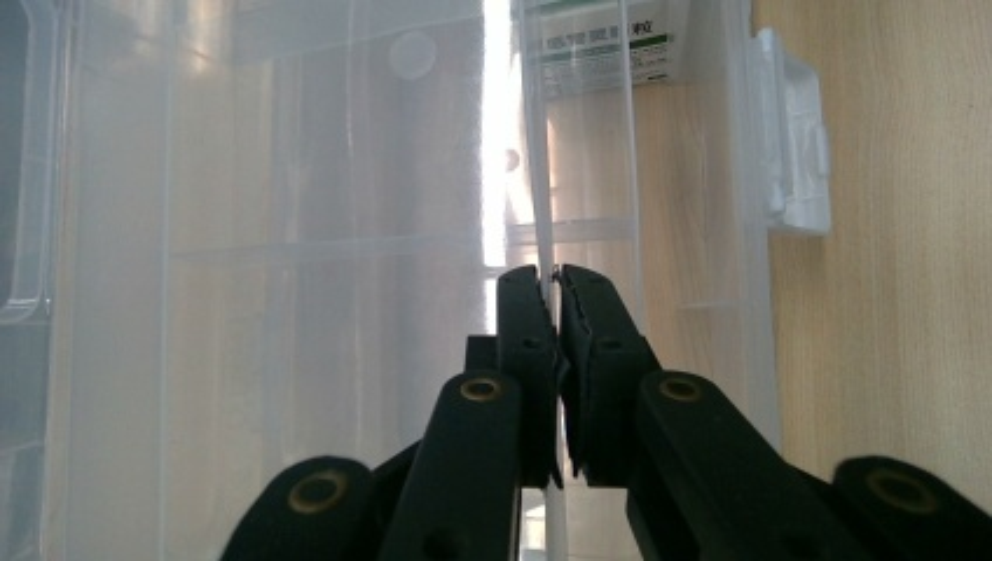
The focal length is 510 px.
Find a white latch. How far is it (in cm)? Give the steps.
Position in the image: (780, 85)
Edges: (777, 39), (806, 233)
Size in the image = √((806 − 777)² + (233 − 39)²) = 196 px
True size ≈ 6.9 cm
Distance = focal length × true size ÷ size in the image = 510 × 6.9 ÷ 196 = 18.0 cm
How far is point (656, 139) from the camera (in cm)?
26.8
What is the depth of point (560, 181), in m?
0.283
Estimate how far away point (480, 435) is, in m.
0.065
